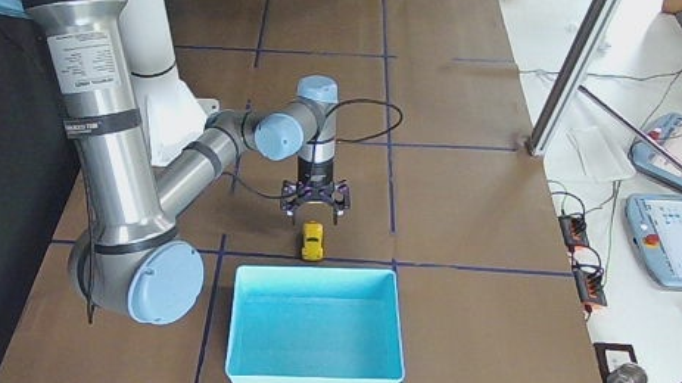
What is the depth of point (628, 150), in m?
1.59
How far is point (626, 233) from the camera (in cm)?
142.5
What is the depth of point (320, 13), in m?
1.85
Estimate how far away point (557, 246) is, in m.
1.27
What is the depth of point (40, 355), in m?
1.10
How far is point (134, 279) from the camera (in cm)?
70.1
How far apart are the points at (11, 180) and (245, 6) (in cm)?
104.5
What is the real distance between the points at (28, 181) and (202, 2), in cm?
94.7
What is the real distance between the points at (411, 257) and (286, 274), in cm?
31.6
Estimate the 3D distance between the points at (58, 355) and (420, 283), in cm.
78.2
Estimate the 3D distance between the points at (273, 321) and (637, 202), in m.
1.04
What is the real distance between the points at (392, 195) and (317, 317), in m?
0.40
